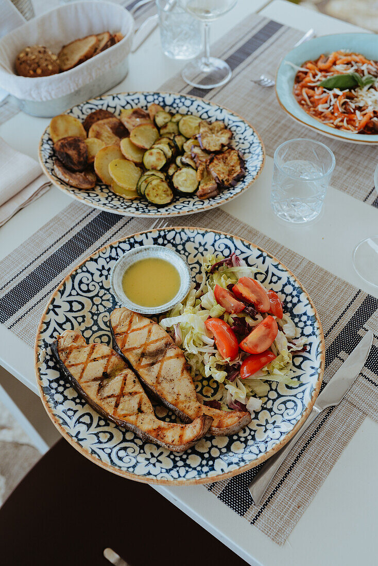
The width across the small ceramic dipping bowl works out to 3.3 inches.
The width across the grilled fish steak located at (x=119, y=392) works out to 1.9 inches.
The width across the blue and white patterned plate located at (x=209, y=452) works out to 10.5 inches.
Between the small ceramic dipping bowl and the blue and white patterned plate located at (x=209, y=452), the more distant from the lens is the small ceramic dipping bowl.
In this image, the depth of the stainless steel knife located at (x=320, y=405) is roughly 23.0 inches.
